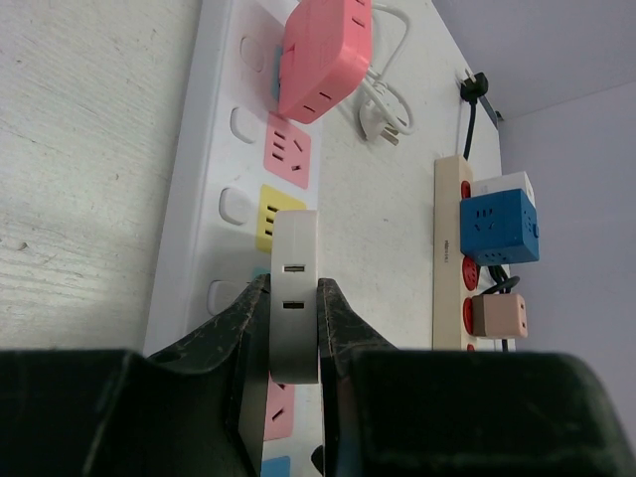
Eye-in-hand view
If a vertical line swept across the image from right to left, which would it hit last: the white power strip @ x=224, y=149 or the pink adapter @ x=323, y=55? the white power strip
If the white power strip @ x=224, y=149 is struck on the side facing away from the pink adapter @ x=323, y=55, which way does it get knocked from the camera's view, left or right? right
Moving at the same steady speed straight from the camera, which could the gripper reach last, the white power strip @ x=224, y=149 or the blue cube adapter @ x=499, y=222? the blue cube adapter
Would the blue cube adapter @ x=499, y=222 need a longer hook than the pink adapter @ x=323, y=55 to pull it in to the camera? yes
